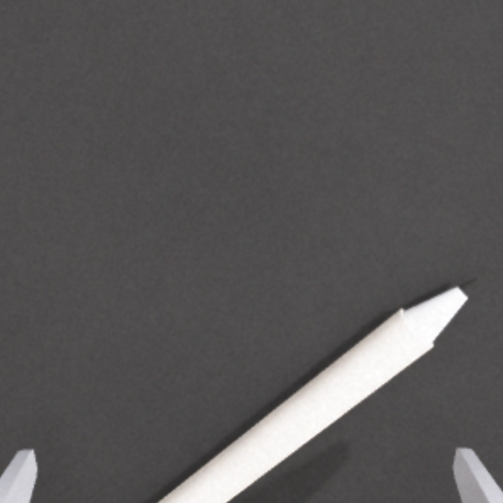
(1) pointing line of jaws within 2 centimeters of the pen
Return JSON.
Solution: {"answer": true}
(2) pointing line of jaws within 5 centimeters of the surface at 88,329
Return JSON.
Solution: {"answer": true}
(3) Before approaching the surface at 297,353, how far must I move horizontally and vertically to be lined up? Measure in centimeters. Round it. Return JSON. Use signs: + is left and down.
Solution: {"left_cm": -1, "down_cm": -1}
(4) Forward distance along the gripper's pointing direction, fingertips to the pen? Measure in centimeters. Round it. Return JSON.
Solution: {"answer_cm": 1}
